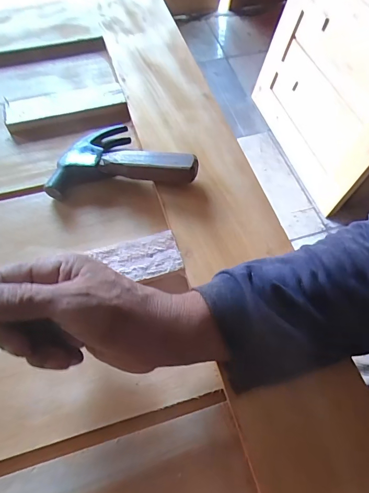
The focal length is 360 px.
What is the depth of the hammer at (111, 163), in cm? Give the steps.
Edges: (45, 183), (198, 165)
Physical size across the view: about 17.4 cm
Size in the image = sqrt((198 - 45)^2 + (183 - 165)^2) = 154 px
Depth = focal length * physical size / size in the image = 360 * 17.4 / 154 = 40.7 cm
